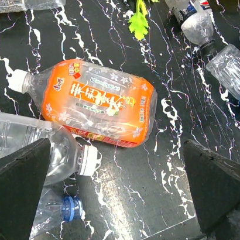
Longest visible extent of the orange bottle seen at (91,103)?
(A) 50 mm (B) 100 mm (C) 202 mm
(C)
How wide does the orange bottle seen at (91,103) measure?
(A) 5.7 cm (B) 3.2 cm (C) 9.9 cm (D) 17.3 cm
(C)
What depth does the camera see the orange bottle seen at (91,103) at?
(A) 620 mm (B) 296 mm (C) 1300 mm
(B)
